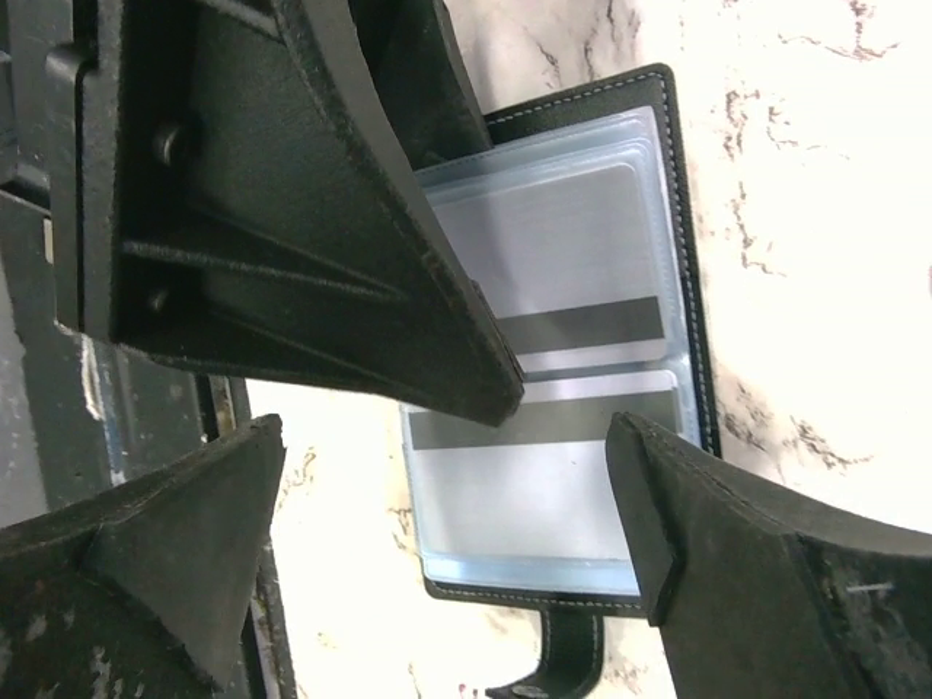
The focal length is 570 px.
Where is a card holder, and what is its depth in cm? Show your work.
Pixel: (568, 224)
Edges: (519, 105), (582, 608)
Size in pixels = sqrt((582 - 519)^2 + (608 - 105)^2) = 507 px
Real size ≈ 15.4 cm
Depth = focal length * real size / size in pixels = 570 * 15.4 / 507 = 17.3 cm
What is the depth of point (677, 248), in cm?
15.4
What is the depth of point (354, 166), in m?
0.088
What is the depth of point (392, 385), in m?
0.118
